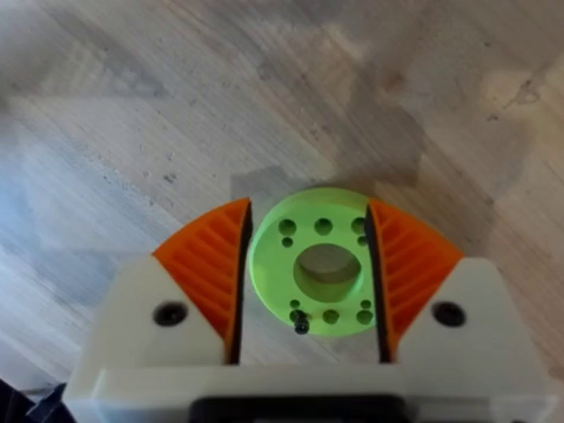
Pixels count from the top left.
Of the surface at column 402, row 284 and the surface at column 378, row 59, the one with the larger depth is the surface at column 378, row 59.
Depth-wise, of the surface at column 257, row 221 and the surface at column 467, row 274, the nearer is the surface at column 467, row 274.
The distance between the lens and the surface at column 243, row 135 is 23.5 centimetres.
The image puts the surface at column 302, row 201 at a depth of 22.7 centimetres.
